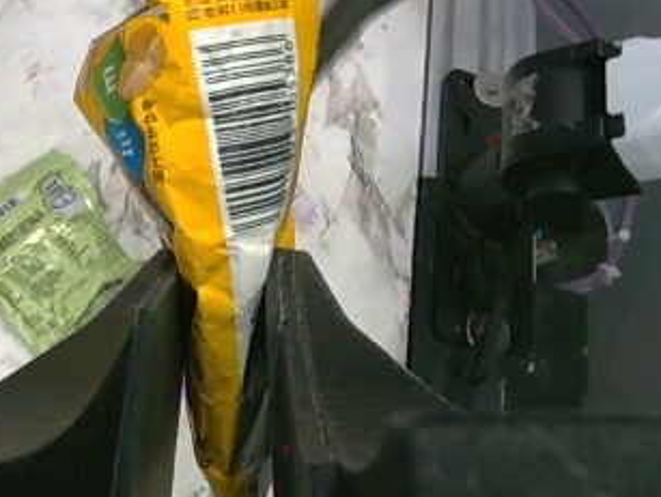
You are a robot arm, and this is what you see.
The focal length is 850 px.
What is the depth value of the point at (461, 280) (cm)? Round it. 55 centimetres
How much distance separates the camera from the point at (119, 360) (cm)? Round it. 9 centimetres
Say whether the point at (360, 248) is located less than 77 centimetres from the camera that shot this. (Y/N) Y
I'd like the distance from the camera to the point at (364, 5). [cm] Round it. 14 centimetres
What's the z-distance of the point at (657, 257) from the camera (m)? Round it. 0.63 metres
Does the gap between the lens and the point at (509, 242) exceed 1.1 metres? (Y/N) N
